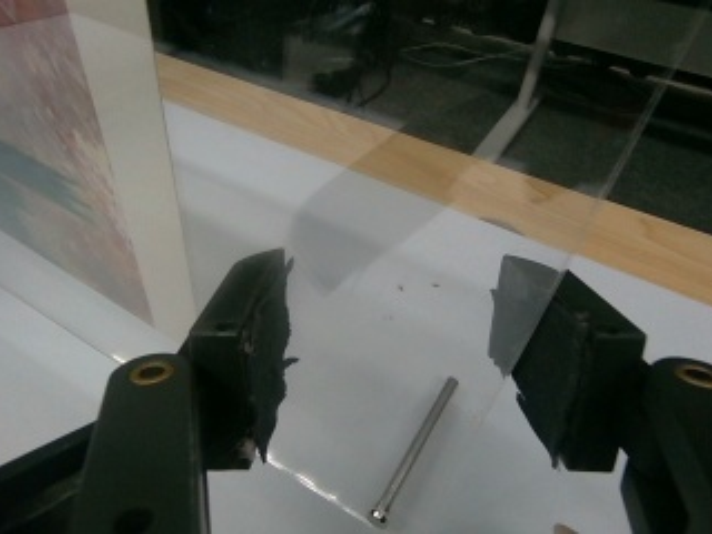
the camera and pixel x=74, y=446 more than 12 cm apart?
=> no
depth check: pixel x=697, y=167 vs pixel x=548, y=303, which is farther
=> pixel x=697, y=167
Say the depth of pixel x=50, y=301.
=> about 24.1 cm
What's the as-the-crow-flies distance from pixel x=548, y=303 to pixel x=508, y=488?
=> about 13.6 cm
